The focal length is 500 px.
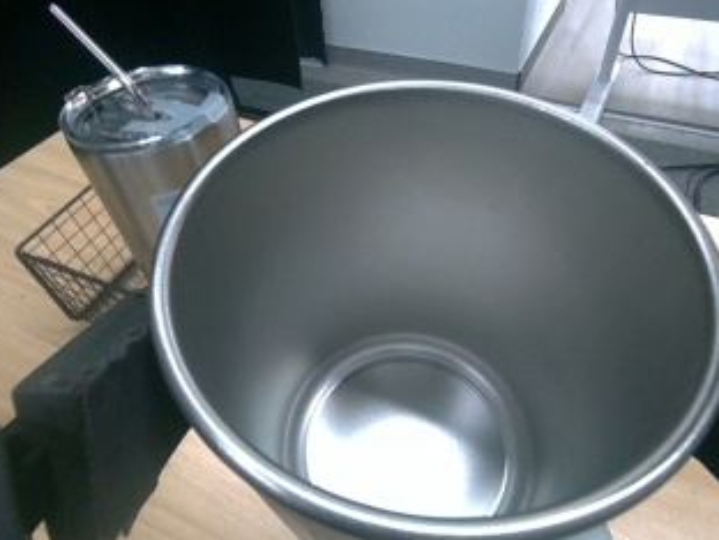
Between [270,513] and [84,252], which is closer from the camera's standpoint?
[270,513]

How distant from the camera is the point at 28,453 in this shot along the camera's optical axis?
0.198 feet

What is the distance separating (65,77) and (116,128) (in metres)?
1.146

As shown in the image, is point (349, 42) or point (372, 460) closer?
point (372, 460)

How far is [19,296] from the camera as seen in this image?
0.416m

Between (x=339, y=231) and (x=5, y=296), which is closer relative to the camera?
(x=339, y=231)

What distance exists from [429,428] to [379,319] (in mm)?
29

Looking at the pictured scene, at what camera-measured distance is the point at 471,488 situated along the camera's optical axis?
10.4cm

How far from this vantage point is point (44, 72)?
1140mm

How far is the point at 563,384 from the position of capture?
9.9 centimetres

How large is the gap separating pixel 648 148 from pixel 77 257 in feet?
5.190

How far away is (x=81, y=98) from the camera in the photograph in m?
0.273

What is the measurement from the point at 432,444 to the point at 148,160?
203 millimetres

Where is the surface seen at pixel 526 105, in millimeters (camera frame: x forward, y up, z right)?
(91, 30, 31)

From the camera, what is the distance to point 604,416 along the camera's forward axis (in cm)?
8.6

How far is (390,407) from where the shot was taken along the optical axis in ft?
0.393

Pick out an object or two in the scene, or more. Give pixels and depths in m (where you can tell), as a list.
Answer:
- basket [77, 264]
- cup [434, 282]: 0.119 m

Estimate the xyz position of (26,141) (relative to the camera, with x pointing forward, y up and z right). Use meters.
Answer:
(1.145, 0.287, -0.744)
